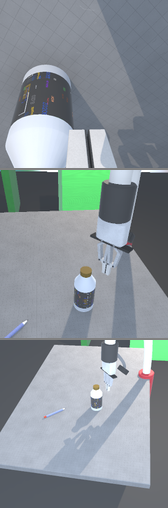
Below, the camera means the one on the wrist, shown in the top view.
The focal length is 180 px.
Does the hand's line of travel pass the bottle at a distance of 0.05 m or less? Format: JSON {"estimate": true}
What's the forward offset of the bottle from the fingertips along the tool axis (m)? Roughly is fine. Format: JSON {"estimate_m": 0.02}
